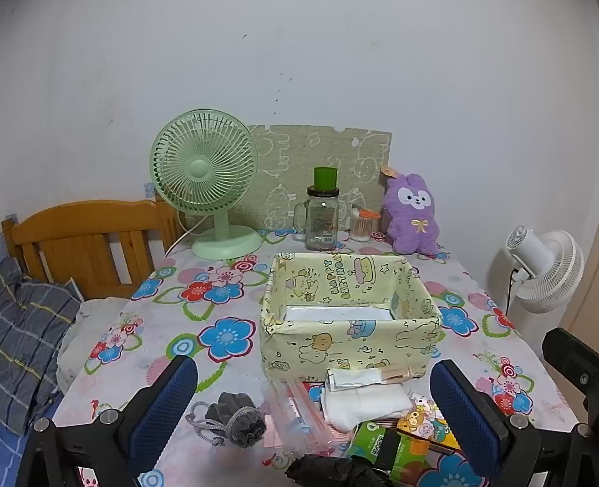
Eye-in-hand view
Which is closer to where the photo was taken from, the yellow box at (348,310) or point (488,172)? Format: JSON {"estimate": "yellow box at (348,310)"}
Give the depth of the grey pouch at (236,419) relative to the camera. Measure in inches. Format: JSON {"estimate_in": 8.7}
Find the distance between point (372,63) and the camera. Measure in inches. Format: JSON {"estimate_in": 23.8}
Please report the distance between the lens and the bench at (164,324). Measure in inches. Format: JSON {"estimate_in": 15.7}
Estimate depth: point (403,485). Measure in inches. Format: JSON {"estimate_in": 6.4}
